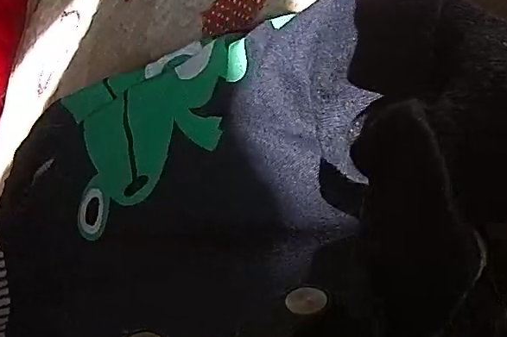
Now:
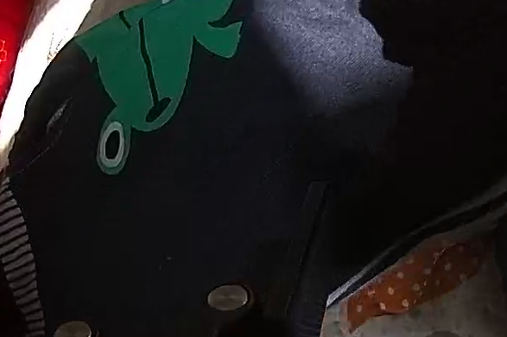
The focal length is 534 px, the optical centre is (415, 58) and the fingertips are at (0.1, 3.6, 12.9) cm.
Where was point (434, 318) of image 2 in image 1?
out of view
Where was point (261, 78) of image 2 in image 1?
[237, 179]
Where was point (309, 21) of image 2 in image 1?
[289, 137]
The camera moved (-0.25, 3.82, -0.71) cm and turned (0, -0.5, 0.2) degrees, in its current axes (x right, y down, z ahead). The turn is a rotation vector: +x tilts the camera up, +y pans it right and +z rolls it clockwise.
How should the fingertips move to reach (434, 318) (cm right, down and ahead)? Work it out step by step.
In image 1: out of view, so can't triangulate
Depth by eye ≈ 13.1 cm
Right of the camera ≈ 0.5 cm
Down from the camera ≈ 7.0 cm
From the fingertips = (right, down, depth) − fingertips = (0.5, 7.0, 13.1) − (0.1, 3.6, 12.9) = (0.4, 3.4, 0.2) cm
Between the fingers? no
